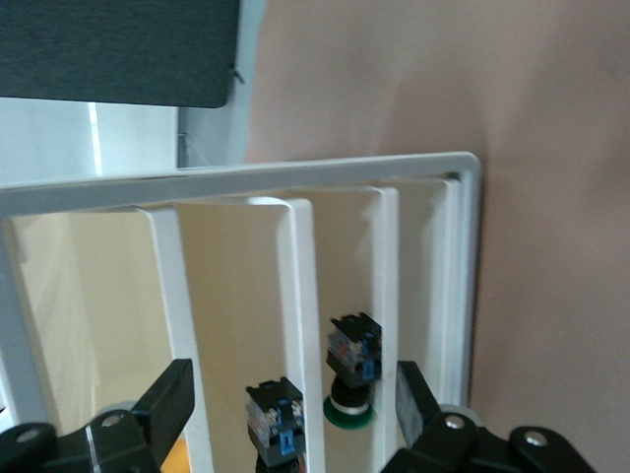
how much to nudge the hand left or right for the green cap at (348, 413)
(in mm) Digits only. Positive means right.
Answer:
32
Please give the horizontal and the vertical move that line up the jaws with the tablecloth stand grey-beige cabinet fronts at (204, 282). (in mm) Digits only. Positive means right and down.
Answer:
Not in view.
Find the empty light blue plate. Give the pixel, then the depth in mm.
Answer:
Not visible.
